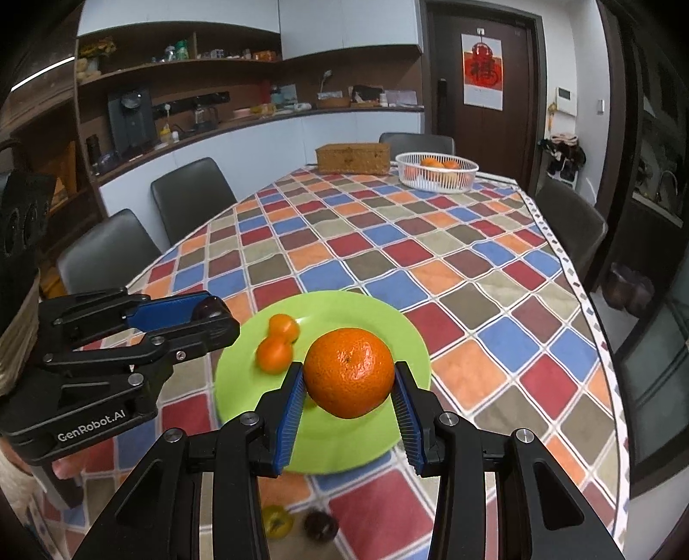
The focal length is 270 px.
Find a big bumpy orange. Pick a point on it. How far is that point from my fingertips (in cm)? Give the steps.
Where the fingertips would meet: pixel (350, 369), depth ≈ 12.9 cm
Big bumpy orange: pixel (349, 371), depth ≈ 10.2 cm
Forward = object depth - fingertip depth = 10.2 - 12.9 = -2.7 cm
Right of the fingertips ≈ -0.1 cm
Down from the fingertips ≈ -0.7 cm
Distance = sqrt(forward^2 + right^2 + down^2) = sqrt((-2.7)^2 + (-0.1)^2 + (-0.7)^2) = 2.8 cm
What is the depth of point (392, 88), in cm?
153.9
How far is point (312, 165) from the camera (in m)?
1.02
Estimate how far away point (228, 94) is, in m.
1.36
